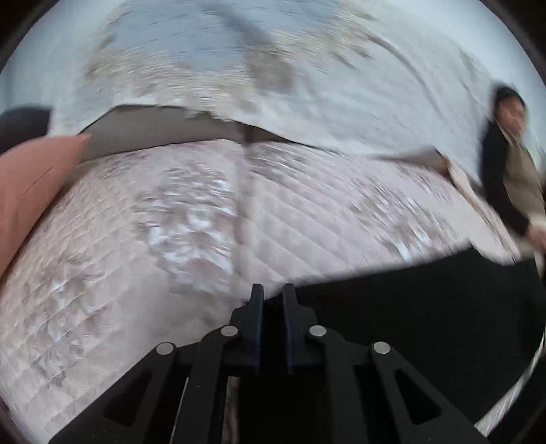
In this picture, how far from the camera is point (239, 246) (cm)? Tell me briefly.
Point (239, 246) sits 24.0 cm from the camera.

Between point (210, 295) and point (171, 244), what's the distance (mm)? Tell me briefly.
Between point (210, 295) and point (171, 244), the distance is 76 mm.

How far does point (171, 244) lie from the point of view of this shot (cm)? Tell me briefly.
The distance between the lens and point (171, 244) is 21.4 cm.

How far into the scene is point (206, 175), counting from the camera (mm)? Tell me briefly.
Point (206, 175) lies at roughly 326 mm from the camera.

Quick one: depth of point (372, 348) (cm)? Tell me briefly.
The range from the camera to point (372, 348) is 6.4 cm.

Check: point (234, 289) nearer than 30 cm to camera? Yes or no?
yes

